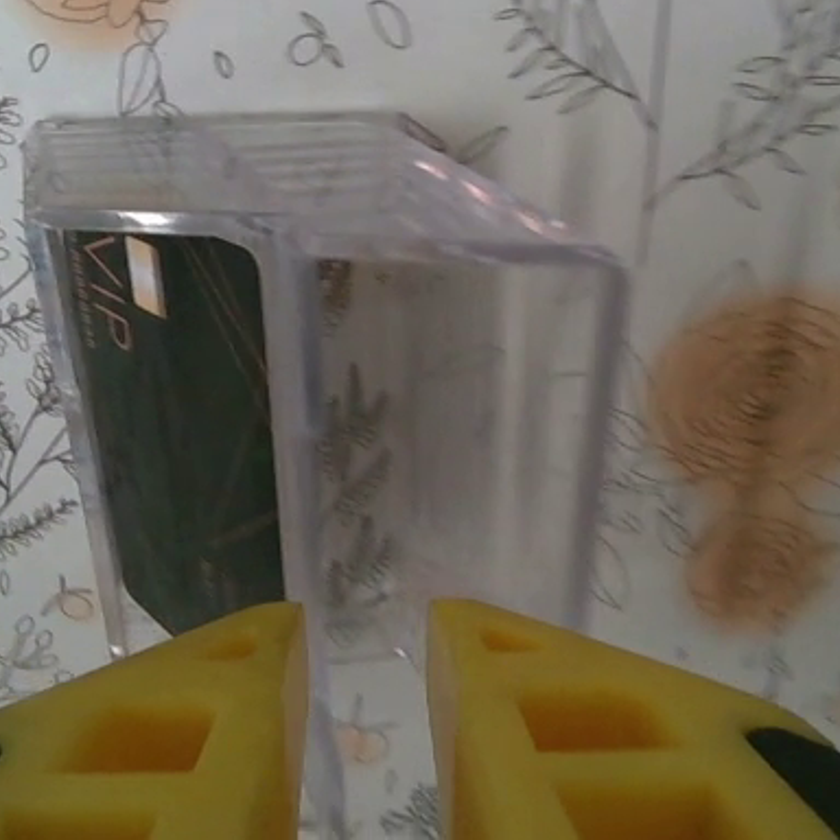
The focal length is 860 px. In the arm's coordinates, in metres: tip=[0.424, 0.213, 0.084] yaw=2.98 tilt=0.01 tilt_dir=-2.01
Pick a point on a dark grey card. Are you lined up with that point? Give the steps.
Dark grey card: at (176, 447)
Where the gripper would land: (358, 350)
Error right in the image ≈ -0.027 m
Error up in the image ≈ 0.003 m
Image right, in the arm's axes = (cos(yaw), sin(yaw)) = (cos(2.98), sin(2.98)) = (-0.987, 0.161)
Image up, in the arm's axes = (-sin(yaw), cos(yaw)) = (-0.161, -0.987)
Move = error right · image right + error up · image up = -0.027 · (-0.987, 0.161) + 0.003 · (-0.161, -0.987) = (0.026, -0.007) m
Target = tip + move = (0.424, 0.213) + (0.026, -0.007) = (0.450, 0.206) m
Length of the move = √(0.026² + (-0.007)²) = 0.027 m
Lined up (within 0.02 m)? 0.027 ≥ 0.02, so no
